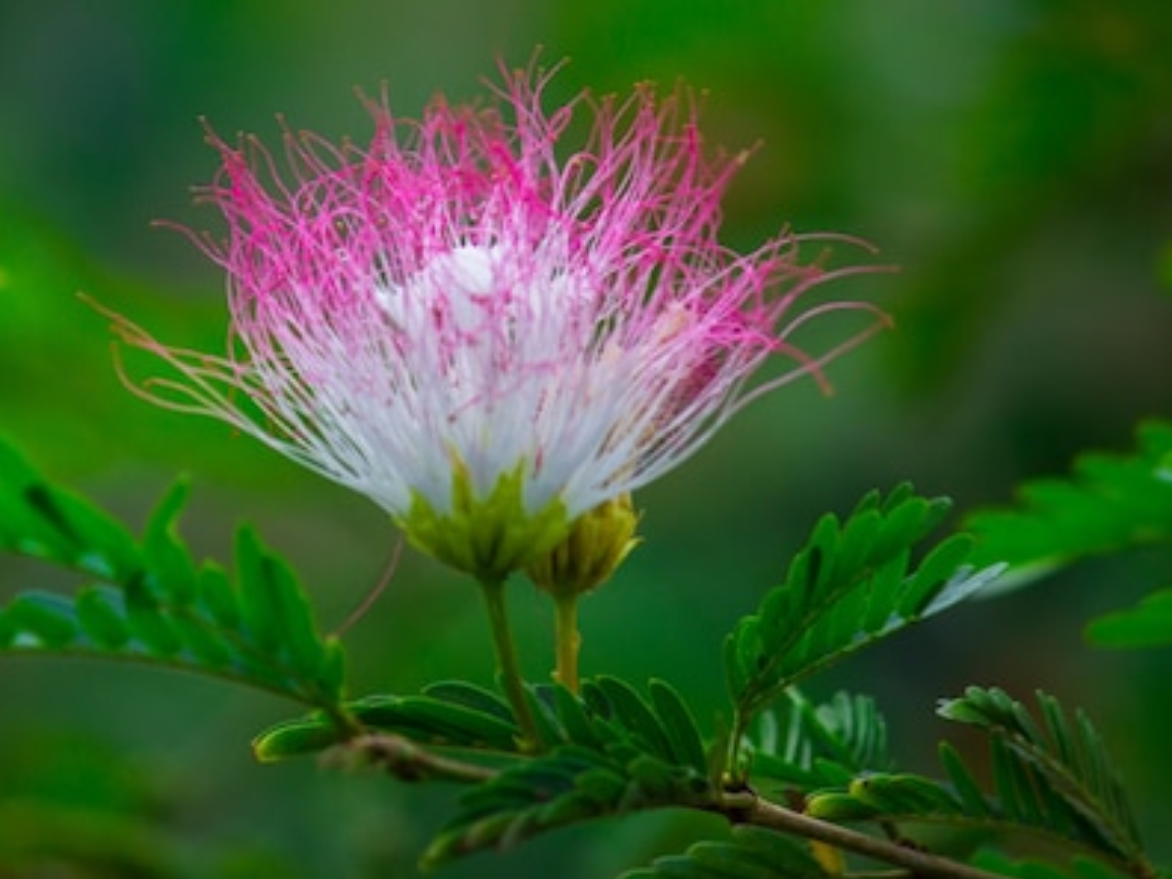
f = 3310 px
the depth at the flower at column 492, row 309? 22.4 centimeters
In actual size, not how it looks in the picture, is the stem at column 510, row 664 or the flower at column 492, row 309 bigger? the flower
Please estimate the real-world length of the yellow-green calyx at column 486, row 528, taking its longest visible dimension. 1.1 centimeters
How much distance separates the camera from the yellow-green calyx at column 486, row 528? 21.7 centimeters
